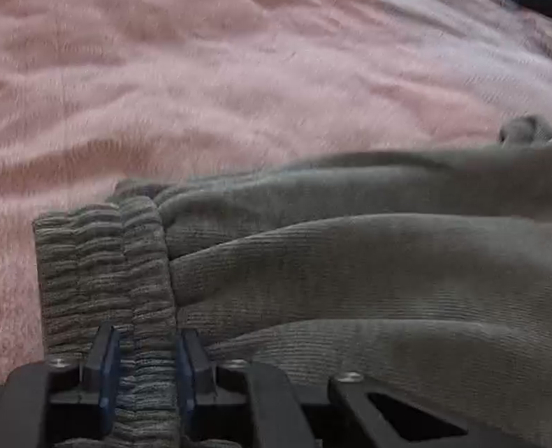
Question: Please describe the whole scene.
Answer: A grey ribbed garment with a gathered elastic band lies on a soft pink fabric. The dark jaws of a gripper reach in from the bottom, on either side of the band.

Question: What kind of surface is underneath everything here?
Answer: It is a soft, wrinkled pink fabric, like a blanket or bedspread.

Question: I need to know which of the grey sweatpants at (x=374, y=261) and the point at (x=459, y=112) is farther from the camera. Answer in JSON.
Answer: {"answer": "point at (x=459, y=112)"}

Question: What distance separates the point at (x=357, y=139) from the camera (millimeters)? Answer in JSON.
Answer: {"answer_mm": 338}

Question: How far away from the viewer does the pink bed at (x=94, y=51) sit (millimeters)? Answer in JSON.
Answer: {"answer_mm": 370}

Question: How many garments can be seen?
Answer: There is one garment in view.

